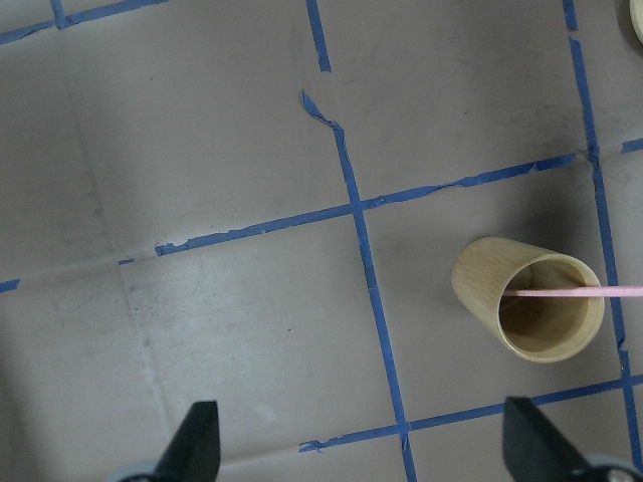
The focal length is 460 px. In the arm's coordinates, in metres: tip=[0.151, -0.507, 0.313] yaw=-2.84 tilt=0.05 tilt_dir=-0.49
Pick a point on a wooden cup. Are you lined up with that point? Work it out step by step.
Wooden cup: pixel (527, 311)
Going straight down, the gripper lands at: (346, 279)
Offset right in the image ~ 0.169 m
Offset up in the image ~ -0.027 m
Image right, in the arm's axes = (cos(yaw), sin(yaw)) = (cos(-2.84), sin(-2.84)) = (-0.955, -0.297)
Image up, in the arm's axes = (-sin(yaw), cos(yaw)) = (0.297, -0.955)
Move = offset right * image right + offset up * image up = 0.169 * (-0.955, -0.297) + (-0.027) * (0.297, -0.955) = (-0.169, -0.024) m
Target = tip + move = (0.151, -0.507) + (-0.169, -0.024) = (-0.018, -0.531) m
Distance to move = sqrt((-0.169)**2 + (-0.024)**2) = 0.171 m
Lined up (within 0.02 m)? 0.171 >= 0.02, so no
